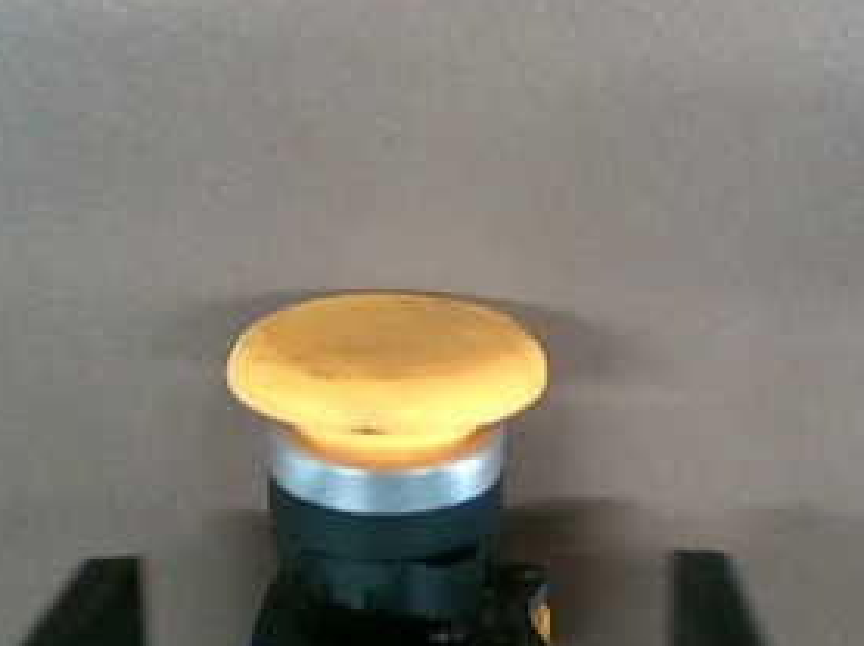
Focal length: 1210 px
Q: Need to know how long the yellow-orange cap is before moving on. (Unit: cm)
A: Roughly 3.9 centimeters
